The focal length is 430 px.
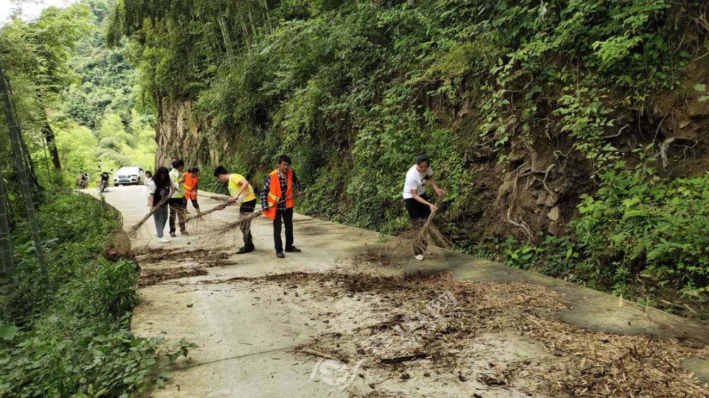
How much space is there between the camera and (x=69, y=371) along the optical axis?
3131 millimetres

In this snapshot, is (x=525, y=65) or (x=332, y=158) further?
(x=332, y=158)

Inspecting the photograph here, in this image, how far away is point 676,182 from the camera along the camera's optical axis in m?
4.83

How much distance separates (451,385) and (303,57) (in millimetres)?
11328

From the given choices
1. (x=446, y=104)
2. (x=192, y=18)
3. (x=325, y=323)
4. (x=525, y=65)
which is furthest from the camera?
(x=192, y=18)

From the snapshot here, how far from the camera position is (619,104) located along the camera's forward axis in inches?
217

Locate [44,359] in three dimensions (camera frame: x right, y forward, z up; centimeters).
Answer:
(-249, 344, -129)

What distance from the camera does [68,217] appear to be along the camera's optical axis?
1571cm

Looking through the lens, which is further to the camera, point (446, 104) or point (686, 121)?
point (446, 104)

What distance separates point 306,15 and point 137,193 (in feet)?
47.2

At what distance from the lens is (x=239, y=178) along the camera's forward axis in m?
8.18

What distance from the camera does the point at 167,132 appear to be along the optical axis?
31.5 m

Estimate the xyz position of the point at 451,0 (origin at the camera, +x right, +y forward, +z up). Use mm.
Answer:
(1822, 8047, 3731)

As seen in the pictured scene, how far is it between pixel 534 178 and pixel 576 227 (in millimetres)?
1117

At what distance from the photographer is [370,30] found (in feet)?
34.1

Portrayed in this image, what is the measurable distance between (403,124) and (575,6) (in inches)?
145

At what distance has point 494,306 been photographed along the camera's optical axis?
170 inches

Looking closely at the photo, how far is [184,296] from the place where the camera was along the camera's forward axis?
5293 millimetres

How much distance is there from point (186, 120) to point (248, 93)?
492 inches

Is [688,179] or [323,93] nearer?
[688,179]

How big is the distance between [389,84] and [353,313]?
652 centimetres

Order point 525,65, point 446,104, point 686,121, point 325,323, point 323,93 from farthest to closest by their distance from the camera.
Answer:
1. point 323,93
2. point 446,104
3. point 525,65
4. point 686,121
5. point 325,323

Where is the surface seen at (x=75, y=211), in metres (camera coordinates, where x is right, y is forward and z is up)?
(-11.44, 17.50, -0.50)
